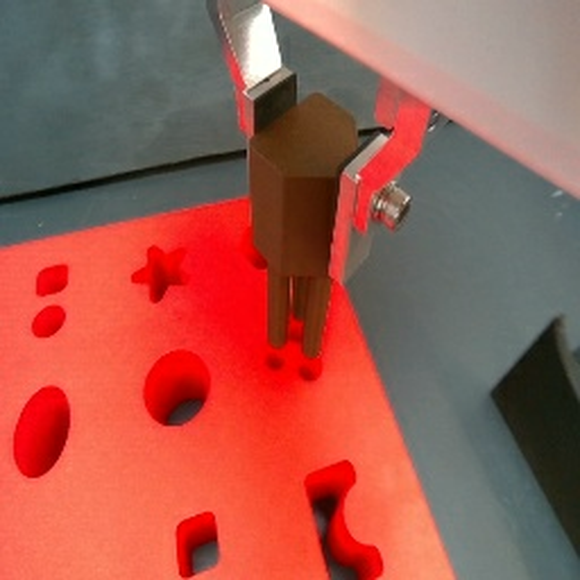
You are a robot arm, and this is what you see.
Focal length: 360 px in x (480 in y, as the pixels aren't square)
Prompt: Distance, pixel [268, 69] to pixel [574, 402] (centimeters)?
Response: Estimated: 21.7 cm.

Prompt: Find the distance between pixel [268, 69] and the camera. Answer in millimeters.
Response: It's roughly 133 mm from the lens.

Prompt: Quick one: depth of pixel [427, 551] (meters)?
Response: I'd estimate 0.167 m.

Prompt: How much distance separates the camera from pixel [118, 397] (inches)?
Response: 7.6 in from the camera.

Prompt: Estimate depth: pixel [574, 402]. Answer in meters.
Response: Pixel [574, 402] sits about 0.203 m away.

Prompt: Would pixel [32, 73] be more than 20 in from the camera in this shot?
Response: Nope

